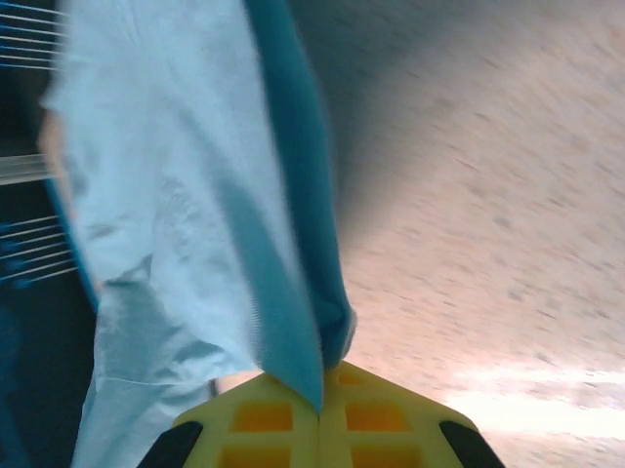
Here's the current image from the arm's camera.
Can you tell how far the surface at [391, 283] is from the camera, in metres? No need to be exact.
around 0.23 metres

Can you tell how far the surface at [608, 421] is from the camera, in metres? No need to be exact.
around 0.17 metres

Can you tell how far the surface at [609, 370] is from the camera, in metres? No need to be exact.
around 0.16 metres

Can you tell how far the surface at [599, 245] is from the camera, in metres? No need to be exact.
around 0.15 metres

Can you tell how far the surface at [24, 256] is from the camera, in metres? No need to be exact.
around 0.71 metres

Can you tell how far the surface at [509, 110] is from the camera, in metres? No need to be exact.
around 0.16 metres

